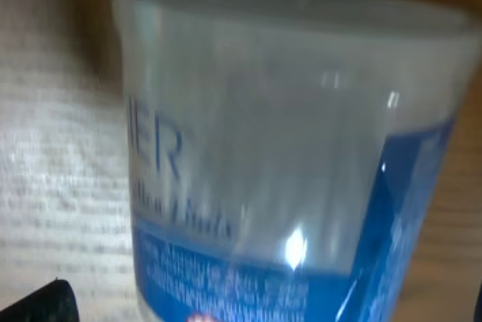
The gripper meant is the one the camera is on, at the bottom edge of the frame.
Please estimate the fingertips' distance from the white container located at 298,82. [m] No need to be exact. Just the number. 0.05
